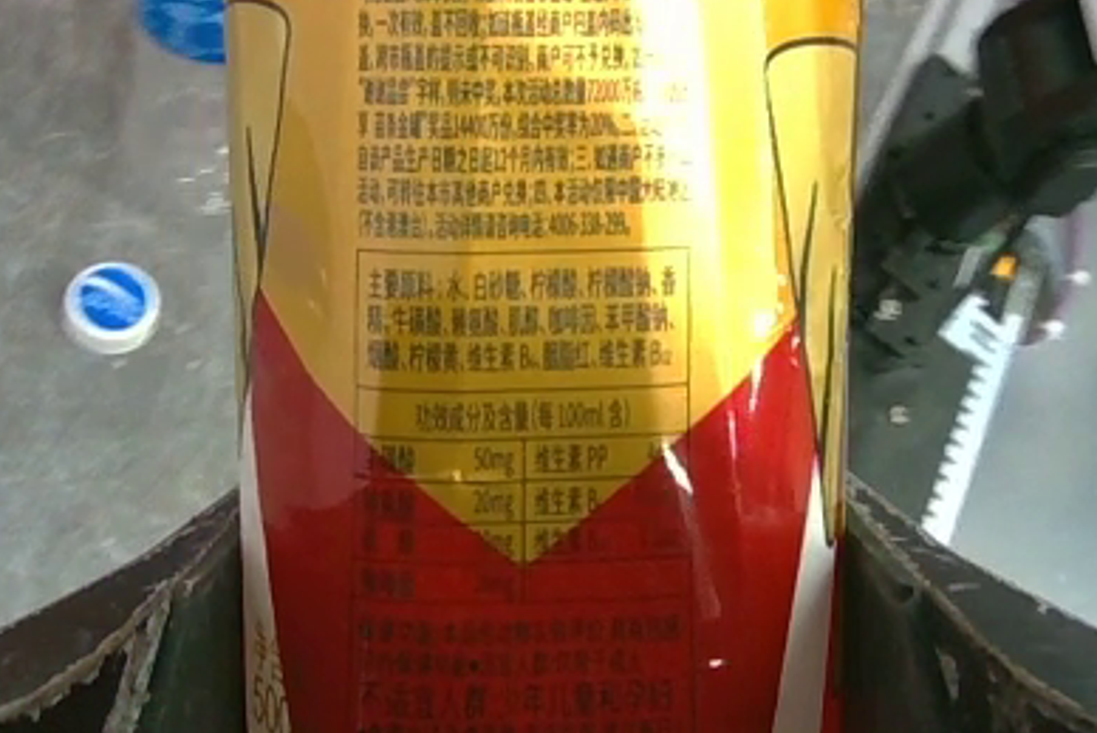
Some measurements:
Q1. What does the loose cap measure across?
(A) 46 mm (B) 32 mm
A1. (B) 32 mm

